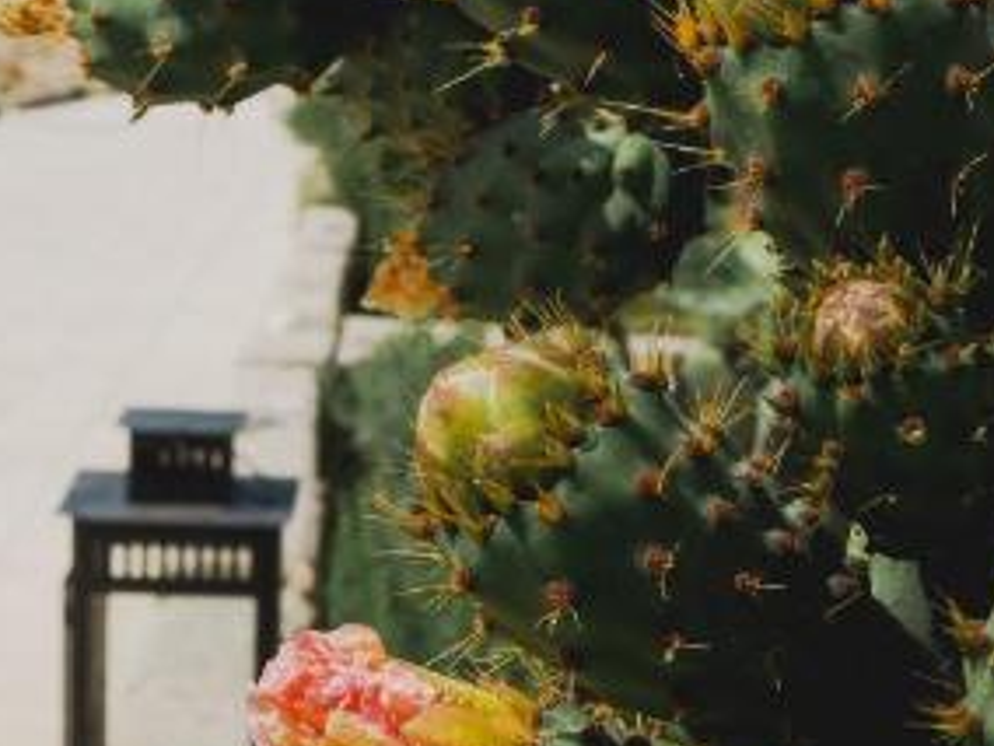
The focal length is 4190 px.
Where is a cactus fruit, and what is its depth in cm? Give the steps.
Pixel: (652, 562)
Edge pixels: (425, 408), (796, 674)
Apparent size = √((796 − 425)² + (674 − 408)²) = 457 px
Physical size ≈ 7.4 cm
Distance from the camera = focal length × physical size ÷ apparent size = 4190 × 7.4 ÷ 457 = 67.8 cm
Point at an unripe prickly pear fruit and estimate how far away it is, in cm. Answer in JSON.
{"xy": [866, 89], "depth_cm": 65.8}
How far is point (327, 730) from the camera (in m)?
0.70
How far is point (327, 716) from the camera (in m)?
0.70
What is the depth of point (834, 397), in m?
0.67
